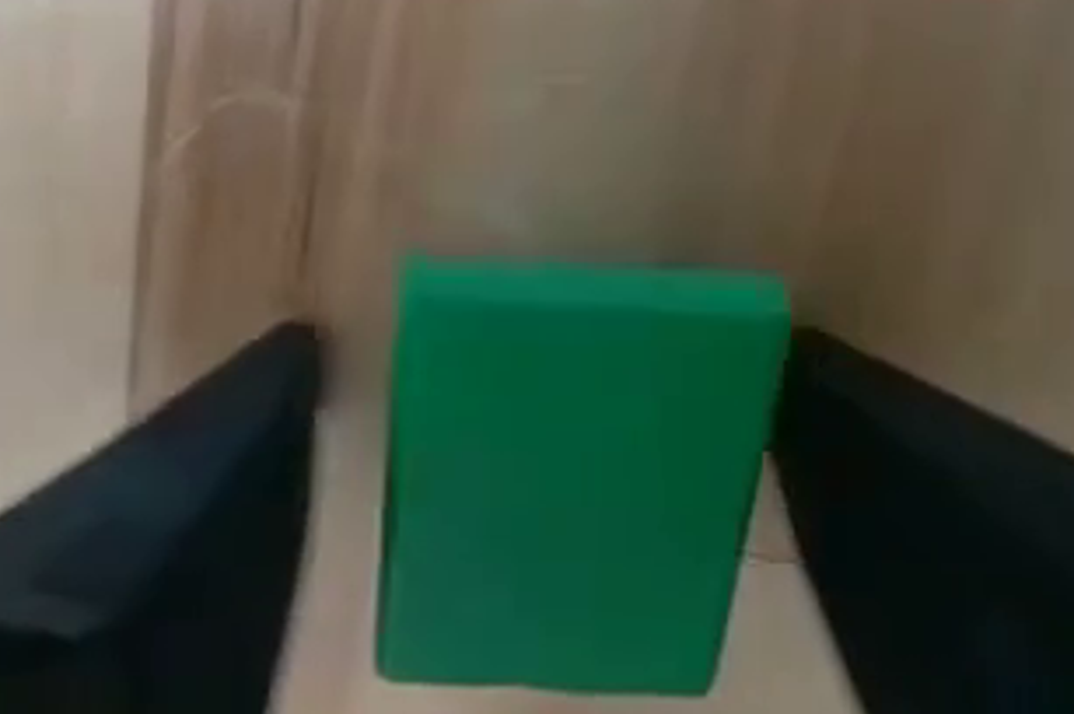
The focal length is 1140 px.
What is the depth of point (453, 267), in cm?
8.6
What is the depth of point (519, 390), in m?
0.09
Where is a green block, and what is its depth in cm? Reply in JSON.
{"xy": [585, 376], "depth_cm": 8.5}
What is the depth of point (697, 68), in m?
0.09
